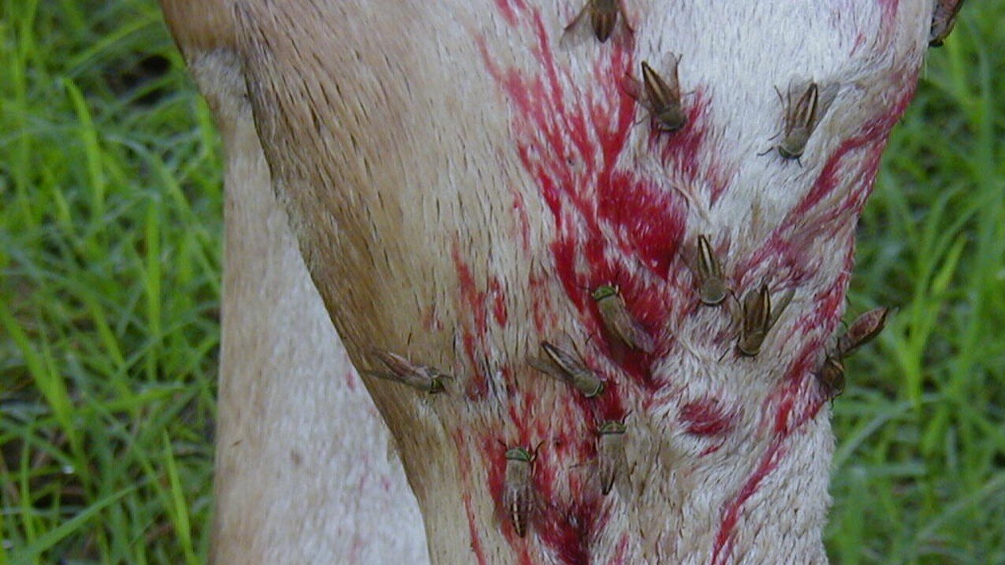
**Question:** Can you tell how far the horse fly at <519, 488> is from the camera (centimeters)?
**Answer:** 43.0 centimeters

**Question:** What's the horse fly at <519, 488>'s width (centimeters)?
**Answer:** 0.5 centimeters

